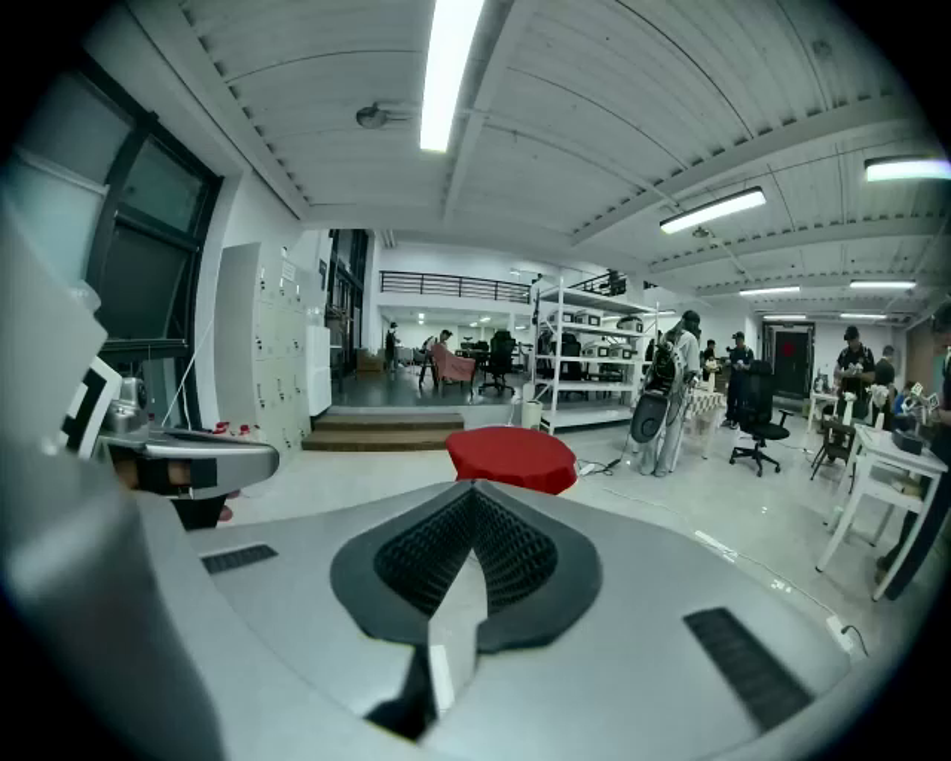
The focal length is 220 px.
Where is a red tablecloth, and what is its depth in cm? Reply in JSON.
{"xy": [511, 458], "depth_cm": 78.5}
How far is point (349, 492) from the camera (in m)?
1.37
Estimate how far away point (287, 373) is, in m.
1.65
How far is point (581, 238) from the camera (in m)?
2.64
